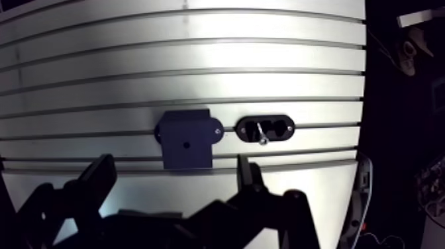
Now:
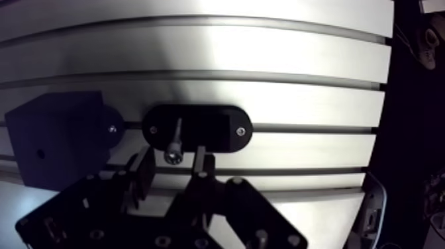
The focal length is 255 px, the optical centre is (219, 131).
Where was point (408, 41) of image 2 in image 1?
[389, 53]
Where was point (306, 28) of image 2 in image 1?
[318, 71]
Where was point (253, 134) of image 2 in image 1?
[295, 129]
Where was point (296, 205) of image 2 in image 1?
[319, 171]
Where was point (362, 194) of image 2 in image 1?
[356, 162]
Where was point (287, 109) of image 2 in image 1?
[311, 115]
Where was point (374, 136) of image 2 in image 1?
[359, 127]
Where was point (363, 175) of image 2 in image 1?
[355, 151]
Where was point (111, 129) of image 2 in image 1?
[217, 131]
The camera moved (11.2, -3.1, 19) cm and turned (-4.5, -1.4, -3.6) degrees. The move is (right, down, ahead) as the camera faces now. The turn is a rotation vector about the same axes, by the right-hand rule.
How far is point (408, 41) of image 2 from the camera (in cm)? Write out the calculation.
Same point in image 1: (389, 53)
Lens distortion: too large to triangulate
Depth by eye ≈ 106.7 cm
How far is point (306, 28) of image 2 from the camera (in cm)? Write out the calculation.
Same point in image 1: (318, 71)
Lens distortion: too large to triangulate
Depth by eye ≈ 21.5 cm
